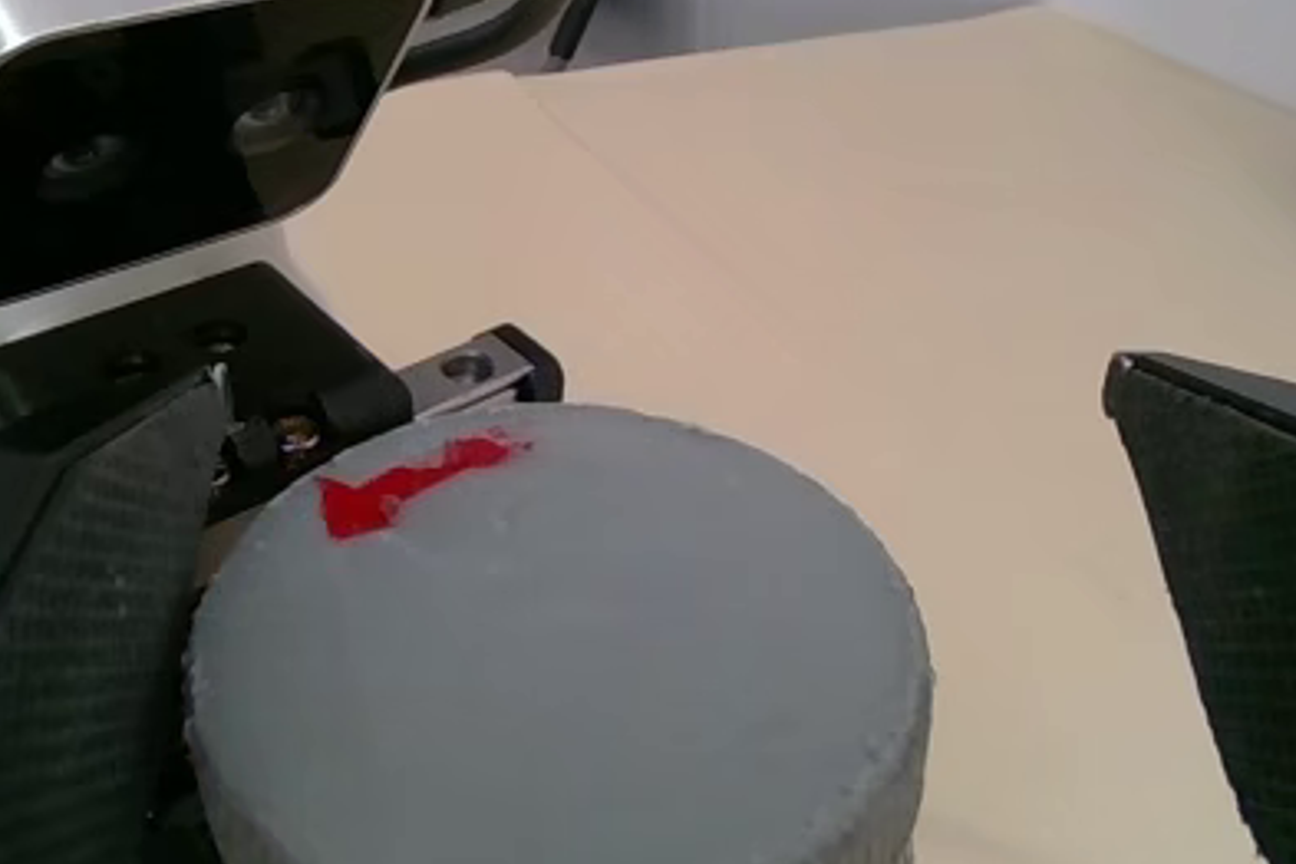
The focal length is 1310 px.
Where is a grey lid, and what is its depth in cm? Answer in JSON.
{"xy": [565, 746], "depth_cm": 7.5}
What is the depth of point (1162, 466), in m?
0.093
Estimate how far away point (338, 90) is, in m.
0.121
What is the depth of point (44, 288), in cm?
12.9
